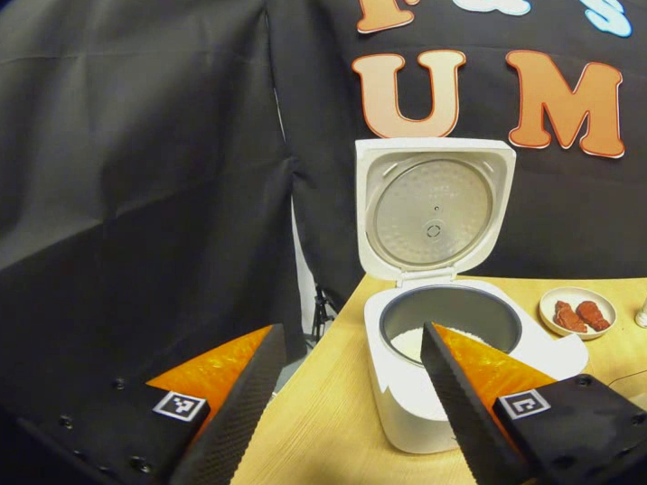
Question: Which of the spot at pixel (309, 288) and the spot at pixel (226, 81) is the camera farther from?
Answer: the spot at pixel (309, 288)

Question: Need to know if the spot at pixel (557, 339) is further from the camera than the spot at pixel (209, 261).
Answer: no

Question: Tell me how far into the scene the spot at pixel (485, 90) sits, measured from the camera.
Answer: 21.9 in

